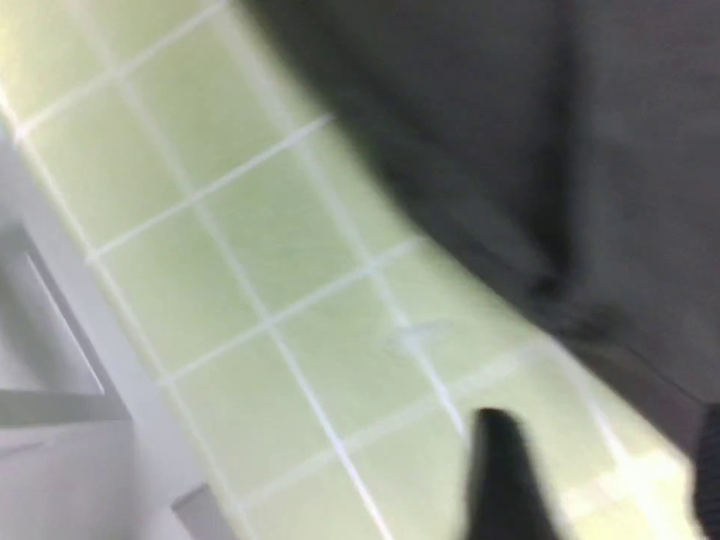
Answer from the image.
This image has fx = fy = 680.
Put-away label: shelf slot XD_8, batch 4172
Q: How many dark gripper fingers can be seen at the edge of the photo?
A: Two dark gripper fingers can be seen.
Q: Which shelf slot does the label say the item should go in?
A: The item should go in shelf slot XD_8.
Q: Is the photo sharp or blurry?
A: Blurry
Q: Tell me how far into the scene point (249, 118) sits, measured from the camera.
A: 22.7cm.
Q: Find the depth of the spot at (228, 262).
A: 22.9cm.
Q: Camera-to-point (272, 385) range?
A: 22.9cm.
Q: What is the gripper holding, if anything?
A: Nothing that can be seen
